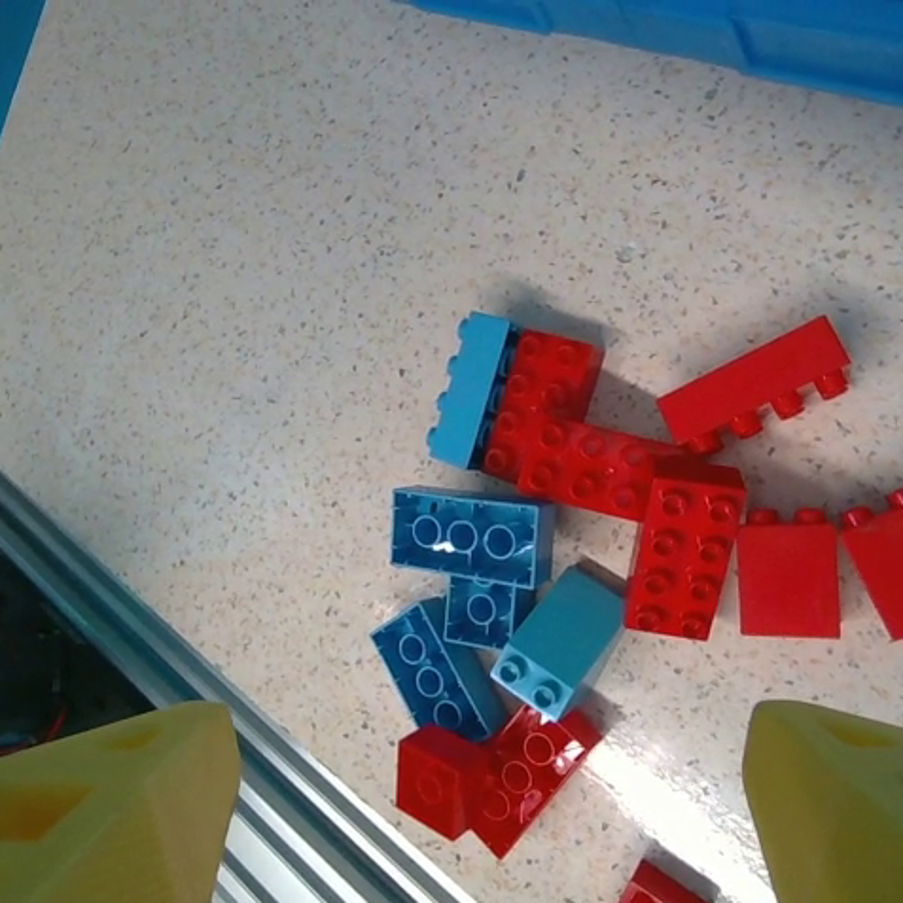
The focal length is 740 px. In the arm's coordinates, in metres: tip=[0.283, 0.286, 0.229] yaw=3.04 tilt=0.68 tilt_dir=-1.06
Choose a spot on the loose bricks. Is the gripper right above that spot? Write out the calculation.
Loose bricks: at (627, 513)
Spot straight below the gripper: (715, 597)
Error right in the picture: about -0.031 m
Error up in the picture: about 0.030 m
Picture right, in the arm's axes = (cos(yaw), sin(yaw)) = (cos(3.04), sin(3.04)) = (-0.995, 0.101)
Picture up, in the arm's axes = (-sin(yaw), cos(yaw)) = (-0.101, -0.995)
Move = error right * picture right + error up * picture up = -0.031 * (-0.995, 0.101) + 0.030 * (-0.101, -0.995) = (0.028, -0.033) m
New position = tip + move = (0.283, 0.286) + (0.028, -0.033) = (0.311, 0.253) m
Distance to move = sqrt(0.028^2 + (-0.033)^2) = 0.043 m
Lined up (within 0.02 m)? 0.043 >= 0.02, so no
